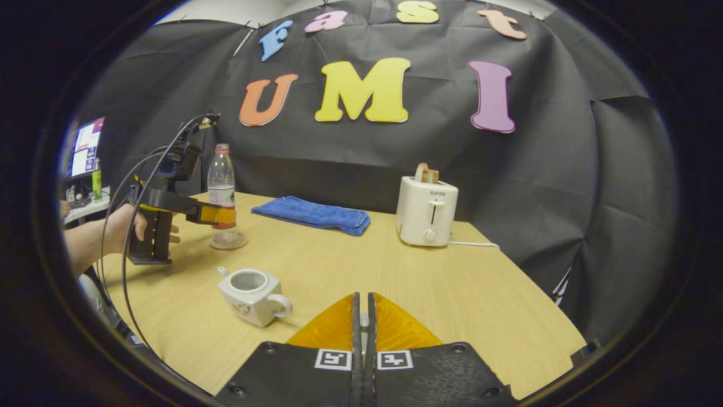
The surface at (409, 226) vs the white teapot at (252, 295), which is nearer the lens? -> Going with the white teapot at (252, 295).
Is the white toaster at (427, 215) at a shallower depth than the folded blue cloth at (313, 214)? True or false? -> true
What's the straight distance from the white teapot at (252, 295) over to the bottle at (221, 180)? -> 286 mm or so.
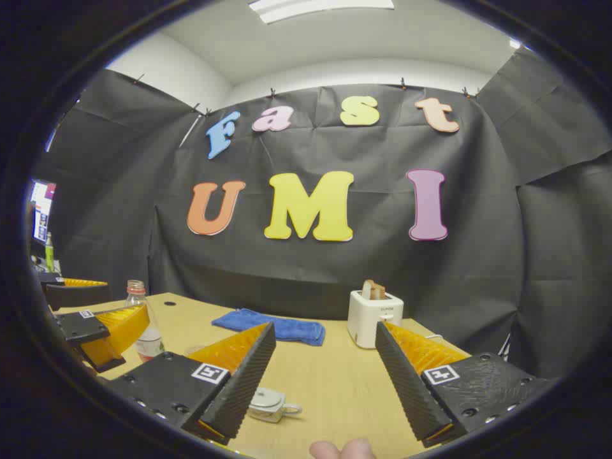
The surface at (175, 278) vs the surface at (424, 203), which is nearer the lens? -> Going with the surface at (424, 203).
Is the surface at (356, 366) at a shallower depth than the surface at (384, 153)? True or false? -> true
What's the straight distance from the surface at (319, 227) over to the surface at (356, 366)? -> 547 mm or so.
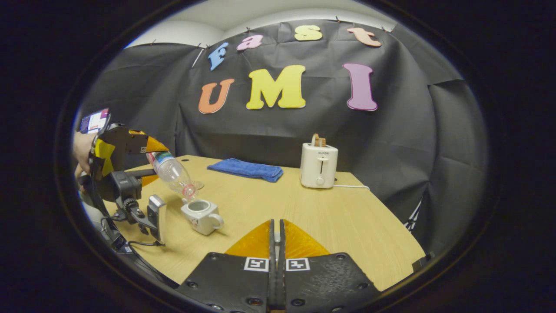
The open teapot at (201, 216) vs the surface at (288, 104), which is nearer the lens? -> Going with the open teapot at (201, 216).
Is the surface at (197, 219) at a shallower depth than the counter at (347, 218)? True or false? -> true
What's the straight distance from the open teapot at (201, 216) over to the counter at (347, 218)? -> 327 mm or so.
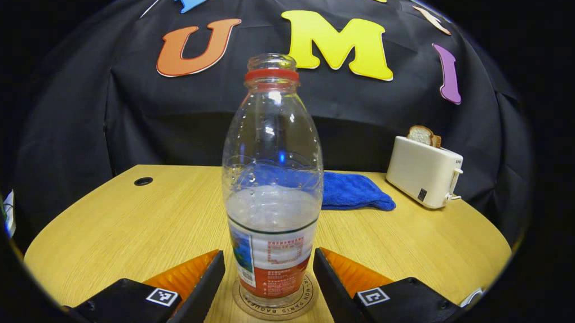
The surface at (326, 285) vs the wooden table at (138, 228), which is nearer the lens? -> Going with the surface at (326, 285).
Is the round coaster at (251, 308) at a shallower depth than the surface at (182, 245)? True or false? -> true
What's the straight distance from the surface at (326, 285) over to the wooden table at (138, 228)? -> 263 mm or so.
